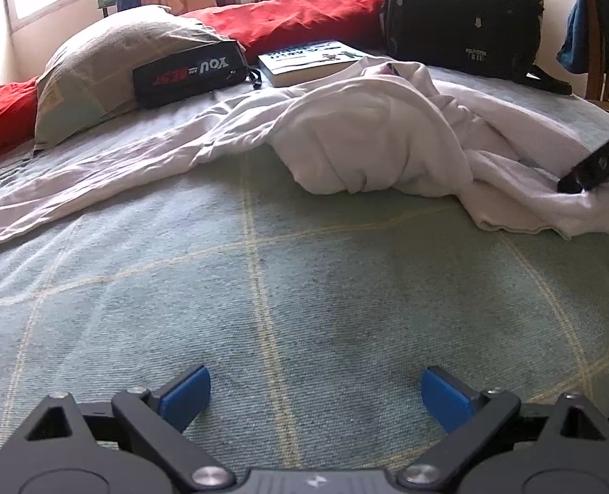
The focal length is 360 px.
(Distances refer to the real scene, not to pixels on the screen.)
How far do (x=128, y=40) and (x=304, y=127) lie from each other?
0.602 metres

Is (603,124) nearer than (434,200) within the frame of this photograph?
No

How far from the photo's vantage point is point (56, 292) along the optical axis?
208 mm

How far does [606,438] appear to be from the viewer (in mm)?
54

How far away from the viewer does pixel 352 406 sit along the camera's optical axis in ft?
0.460

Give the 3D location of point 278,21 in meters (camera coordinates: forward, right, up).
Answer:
(0.771, -0.069, 0.566)

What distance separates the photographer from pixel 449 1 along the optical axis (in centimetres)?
57.3

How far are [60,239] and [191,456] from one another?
0.279 meters

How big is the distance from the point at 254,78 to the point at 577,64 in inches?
45.68

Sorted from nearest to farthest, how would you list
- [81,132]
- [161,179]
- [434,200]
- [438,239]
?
[438,239] → [434,200] → [161,179] → [81,132]

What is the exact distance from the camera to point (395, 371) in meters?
0.150

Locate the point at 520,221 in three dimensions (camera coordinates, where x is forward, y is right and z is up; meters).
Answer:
(0.216, 0.148, 0.021)

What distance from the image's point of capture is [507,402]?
0.080 m

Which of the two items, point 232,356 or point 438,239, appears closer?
point 232,356

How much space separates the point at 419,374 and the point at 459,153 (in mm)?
139

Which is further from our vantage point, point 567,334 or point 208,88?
point 208,88

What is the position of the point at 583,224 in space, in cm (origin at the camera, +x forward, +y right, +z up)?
(19.1, 18.8, 2.1)

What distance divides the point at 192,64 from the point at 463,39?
1.743ft

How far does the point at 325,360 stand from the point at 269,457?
2.02 inches

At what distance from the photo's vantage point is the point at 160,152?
1.152ft

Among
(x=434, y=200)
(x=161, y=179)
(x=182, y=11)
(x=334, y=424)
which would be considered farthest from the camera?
(x=182, y=11)

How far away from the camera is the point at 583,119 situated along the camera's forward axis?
1.417 ft

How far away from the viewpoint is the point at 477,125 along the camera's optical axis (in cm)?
24.2
